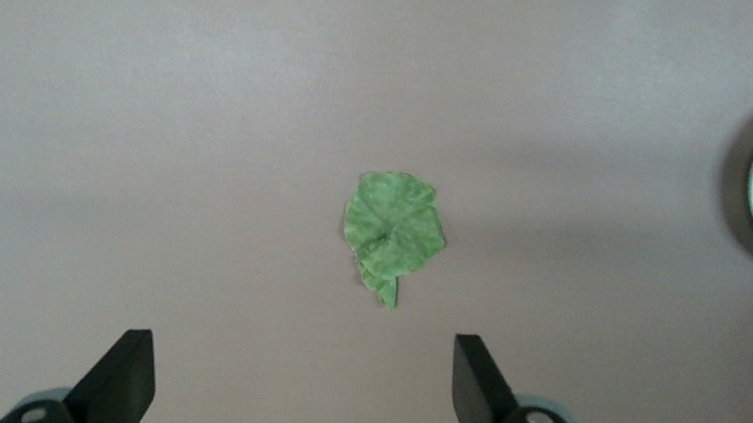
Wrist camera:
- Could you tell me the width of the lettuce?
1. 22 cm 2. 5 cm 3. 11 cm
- 3. 11 cm
